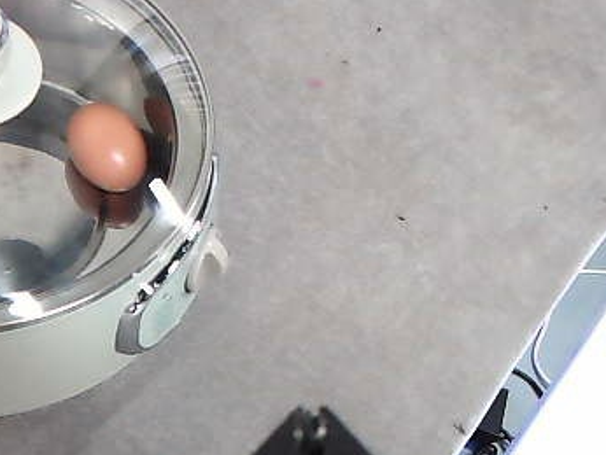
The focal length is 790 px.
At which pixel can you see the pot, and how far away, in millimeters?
(2,363), 358 millimeters

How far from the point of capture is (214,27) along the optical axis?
2.094 ft

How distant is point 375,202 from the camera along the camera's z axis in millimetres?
592

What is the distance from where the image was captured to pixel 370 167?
1.988ft

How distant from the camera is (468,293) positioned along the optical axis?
56.8 centimetres

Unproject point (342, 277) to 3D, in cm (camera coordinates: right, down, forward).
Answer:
(2.8, 3.5, 55.3)

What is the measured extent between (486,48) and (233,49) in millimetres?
221

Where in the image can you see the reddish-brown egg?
[105, 146]

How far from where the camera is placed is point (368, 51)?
66.4cm

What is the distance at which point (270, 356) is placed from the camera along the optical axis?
1.680 ft

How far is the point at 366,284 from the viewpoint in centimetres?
55.4

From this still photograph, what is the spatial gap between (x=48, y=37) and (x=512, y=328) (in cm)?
35.6

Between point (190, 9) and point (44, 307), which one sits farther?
point (190, 9)

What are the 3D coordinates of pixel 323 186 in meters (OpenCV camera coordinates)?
(0.015, -0.030, 0.588)

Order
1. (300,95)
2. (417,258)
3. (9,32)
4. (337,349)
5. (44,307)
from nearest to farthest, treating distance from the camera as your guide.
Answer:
(44,307) < (9,32) < (337,349) < (417,258) < (300,95)

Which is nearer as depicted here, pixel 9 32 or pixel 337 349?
pixel 9 32

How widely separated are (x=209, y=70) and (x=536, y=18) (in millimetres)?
311

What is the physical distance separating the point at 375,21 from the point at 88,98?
29.3 cm

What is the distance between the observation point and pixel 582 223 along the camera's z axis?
62.2cm
